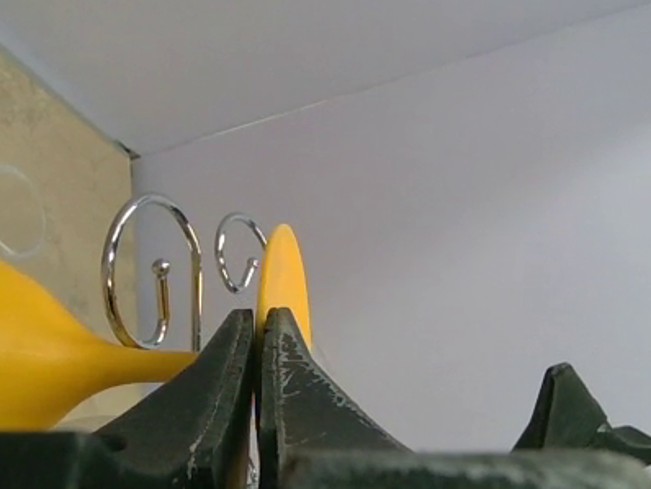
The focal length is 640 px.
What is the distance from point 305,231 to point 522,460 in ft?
2.794

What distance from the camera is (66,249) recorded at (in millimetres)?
722

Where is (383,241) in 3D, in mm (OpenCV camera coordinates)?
(76, -5, 852)

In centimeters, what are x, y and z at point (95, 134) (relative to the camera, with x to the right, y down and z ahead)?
(-31.6, -15.1, 85.3)

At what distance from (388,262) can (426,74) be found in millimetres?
283

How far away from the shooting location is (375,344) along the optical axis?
2.664ft

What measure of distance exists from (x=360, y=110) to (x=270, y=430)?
871mm

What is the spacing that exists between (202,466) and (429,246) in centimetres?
78.6

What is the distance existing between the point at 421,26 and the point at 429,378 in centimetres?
44.6

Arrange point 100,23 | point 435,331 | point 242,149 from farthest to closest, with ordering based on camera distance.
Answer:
1. point 242,149
2. point 435,331
3. point 100,23

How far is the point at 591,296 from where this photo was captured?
768 mm

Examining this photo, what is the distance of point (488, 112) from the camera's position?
869mm

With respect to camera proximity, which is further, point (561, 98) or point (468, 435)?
point (561, 98)

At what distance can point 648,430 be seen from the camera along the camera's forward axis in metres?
0.713

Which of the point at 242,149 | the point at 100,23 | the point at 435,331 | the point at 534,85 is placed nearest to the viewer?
the point at 100,23

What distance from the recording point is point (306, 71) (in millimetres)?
867

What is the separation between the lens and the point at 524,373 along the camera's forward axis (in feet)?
2.495

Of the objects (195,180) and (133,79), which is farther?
(195,180)

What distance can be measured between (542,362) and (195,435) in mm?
743

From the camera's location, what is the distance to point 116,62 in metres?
0.777

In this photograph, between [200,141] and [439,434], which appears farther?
[200,141]

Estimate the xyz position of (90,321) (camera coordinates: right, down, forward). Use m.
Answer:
(-0.275, 0.090, 0.737)

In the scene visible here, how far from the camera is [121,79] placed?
809mm
